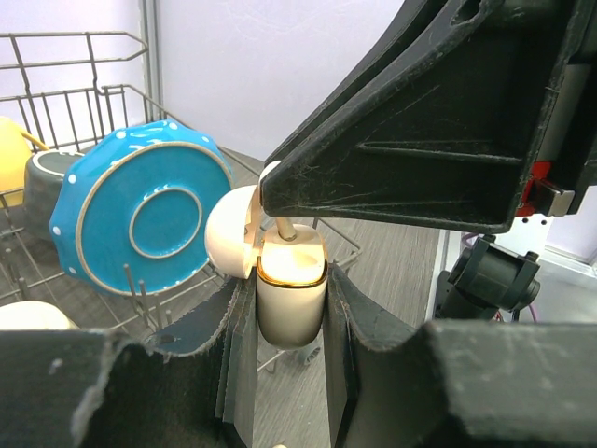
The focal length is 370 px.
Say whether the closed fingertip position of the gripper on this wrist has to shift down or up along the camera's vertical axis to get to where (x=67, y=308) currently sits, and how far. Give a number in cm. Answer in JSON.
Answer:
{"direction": "down", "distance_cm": 7.9}

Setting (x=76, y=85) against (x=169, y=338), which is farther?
(x=76, y=85)

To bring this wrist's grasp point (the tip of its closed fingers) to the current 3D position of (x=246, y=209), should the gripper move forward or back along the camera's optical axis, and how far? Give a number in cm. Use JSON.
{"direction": "back", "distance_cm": 4.3}

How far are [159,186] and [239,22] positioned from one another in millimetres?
533

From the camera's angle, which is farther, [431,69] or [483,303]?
[483,303]

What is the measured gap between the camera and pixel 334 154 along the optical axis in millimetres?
114

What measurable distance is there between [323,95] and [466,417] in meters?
0.758

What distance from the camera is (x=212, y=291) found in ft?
1.581

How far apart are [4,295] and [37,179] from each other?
5.20 inches

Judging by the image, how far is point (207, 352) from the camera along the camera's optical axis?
0.060m

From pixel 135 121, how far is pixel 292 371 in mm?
727

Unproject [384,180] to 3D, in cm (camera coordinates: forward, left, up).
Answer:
(11.9, -2.8, 1.5)

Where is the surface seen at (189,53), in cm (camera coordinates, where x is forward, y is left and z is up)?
(80.5, 24.3, 38.2)

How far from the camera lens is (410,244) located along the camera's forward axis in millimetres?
653

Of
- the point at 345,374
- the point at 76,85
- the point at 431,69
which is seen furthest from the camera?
the point at 76,85

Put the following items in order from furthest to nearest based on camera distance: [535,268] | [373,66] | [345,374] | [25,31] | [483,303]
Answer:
[25,31], [483,303], [535,268], [373,66], [345,374]

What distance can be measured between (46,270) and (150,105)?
1.844 ft

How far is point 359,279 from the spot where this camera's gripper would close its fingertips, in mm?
422

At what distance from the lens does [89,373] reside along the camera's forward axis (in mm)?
32

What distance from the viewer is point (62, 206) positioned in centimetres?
30.6

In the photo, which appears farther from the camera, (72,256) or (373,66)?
(72,256)

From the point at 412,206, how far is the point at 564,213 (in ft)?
0.151

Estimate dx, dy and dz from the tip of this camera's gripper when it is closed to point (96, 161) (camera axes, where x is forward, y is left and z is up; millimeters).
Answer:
(156, 167, 73)

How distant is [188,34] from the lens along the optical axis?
2.568 ft

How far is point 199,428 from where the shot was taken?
6.1cm

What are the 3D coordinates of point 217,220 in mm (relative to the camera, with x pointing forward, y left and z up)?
(104, 23, 2)

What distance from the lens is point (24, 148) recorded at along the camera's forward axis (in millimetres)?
476
